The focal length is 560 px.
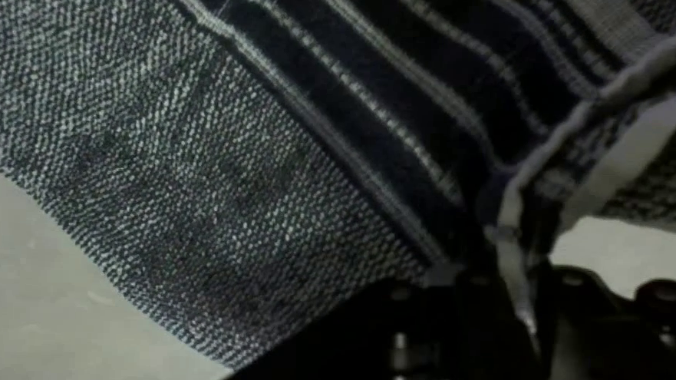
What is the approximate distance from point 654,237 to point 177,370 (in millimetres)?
312

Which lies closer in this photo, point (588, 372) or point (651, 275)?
point (588, 372)

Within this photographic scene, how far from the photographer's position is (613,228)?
320 millimetres

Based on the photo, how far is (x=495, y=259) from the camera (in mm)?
136

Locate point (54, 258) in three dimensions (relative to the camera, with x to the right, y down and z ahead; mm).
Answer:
(-158, 38, 333)

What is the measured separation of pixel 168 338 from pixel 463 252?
0.260 meters

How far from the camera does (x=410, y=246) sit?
0.173 meters

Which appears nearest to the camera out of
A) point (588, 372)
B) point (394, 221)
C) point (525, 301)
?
point (588, 372)

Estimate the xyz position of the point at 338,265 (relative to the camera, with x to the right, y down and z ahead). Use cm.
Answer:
(0.0, 2.5, 18.7)

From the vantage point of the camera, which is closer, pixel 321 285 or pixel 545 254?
pixel 545 254

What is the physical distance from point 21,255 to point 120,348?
0.083m

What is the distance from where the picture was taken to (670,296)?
0.368 ft

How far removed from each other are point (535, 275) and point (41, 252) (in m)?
0.290

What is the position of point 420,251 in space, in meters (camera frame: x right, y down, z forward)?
(0.025, 0.019, 0.171)

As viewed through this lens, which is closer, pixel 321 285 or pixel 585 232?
pixel 321 285

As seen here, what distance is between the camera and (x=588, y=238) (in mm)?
323

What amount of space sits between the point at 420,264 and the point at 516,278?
0.041 meters

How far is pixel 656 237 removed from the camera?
12.72 inches

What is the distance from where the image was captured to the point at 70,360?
1.227 feet

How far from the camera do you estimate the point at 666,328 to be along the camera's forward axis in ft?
0.357

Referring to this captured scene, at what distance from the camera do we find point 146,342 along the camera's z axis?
1.200 feet

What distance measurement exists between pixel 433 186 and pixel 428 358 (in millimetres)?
59

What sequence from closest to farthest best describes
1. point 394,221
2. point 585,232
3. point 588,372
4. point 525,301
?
1. point 588,372
2. point 525,301
3. point 394,221
4. point 585,232
